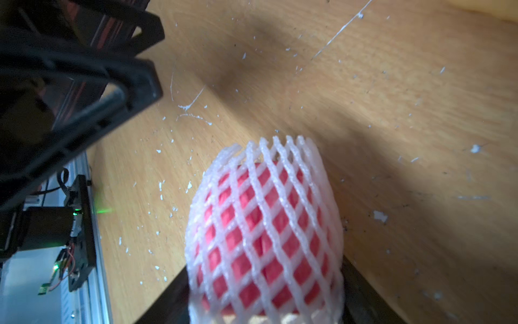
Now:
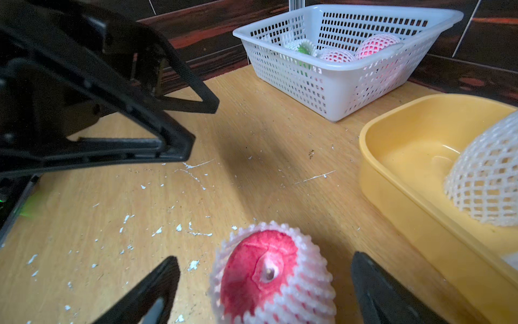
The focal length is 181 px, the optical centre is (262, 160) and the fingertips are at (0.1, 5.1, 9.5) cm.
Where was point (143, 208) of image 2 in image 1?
[167, 170]
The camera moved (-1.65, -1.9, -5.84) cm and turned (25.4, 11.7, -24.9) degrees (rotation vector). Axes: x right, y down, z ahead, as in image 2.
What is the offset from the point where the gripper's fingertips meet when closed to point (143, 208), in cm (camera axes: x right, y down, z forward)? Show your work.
Same point in image 1: (167, 170)
Lens distortion: small
Without the rotation = (167, 170) rotated by (-25.4, -11.7, 24.9) degrees = (90, 200)
Disparity in x = 90 − 143 = -53 px
Pixels from centre = 90 − 262 = -172 px
Depth = (focal length × move right − pixels from centre × move ahead) ÷ disparity = (181 × (-1.65) − (-172) × (-5.84)) ÷ (-53) = (-298.65 − 1004.48) ÷ (-53) = -1303.13 ÷ (-53) = 24.6 cm
Right of the camera ≈ -16.3 cm
Down from the camera ≈ 6.0 cm
From the fingertips = (right, down, depth) − fingertips = (-16.3, 6.0, 24.6) − (0.1, 5.1, 9.5) = (-16.4, 0.9, 15.1) cm
Is that point where the fingertips would close? no
